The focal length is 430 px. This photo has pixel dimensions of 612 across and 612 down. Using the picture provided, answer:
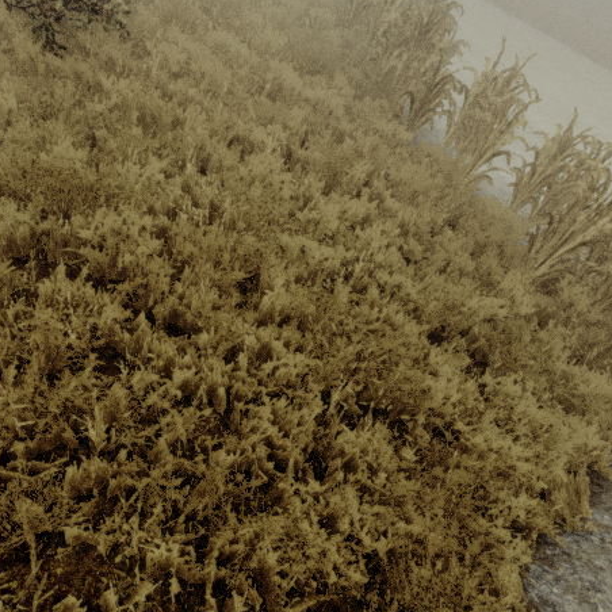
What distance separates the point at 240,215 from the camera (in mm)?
4478

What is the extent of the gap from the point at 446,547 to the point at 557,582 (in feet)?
3.09

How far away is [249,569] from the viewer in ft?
8.65

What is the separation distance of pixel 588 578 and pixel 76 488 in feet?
11.7

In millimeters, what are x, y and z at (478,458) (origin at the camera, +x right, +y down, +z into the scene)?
(1410, 1258, 3571)

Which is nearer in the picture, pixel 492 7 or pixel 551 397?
pixel 551 397

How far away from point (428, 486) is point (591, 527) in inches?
52.4

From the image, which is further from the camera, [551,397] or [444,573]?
[551,397]

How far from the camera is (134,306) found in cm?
371

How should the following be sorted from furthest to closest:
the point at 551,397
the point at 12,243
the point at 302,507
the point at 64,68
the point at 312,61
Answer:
the point at 312,61 → the point at 64,68 → the point at 551,397 → the point at 12,243 → the point at 302,507

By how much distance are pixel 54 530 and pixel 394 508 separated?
2158 mm

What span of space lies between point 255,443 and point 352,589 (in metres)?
1.10

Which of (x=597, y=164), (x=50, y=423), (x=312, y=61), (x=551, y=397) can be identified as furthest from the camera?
(x=312, y=61)

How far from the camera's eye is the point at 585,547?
336 centimetres

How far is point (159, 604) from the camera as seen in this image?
7.98 ft

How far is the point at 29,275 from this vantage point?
3508mm

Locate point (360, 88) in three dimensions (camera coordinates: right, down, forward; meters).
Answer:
(1.12, -4.51, 9.27)

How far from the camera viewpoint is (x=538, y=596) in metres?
2.98

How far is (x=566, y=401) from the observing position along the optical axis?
4878mm

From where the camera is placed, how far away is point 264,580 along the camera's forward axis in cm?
265

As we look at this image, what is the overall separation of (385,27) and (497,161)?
12.5 feet

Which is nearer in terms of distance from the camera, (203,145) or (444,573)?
(444,573)
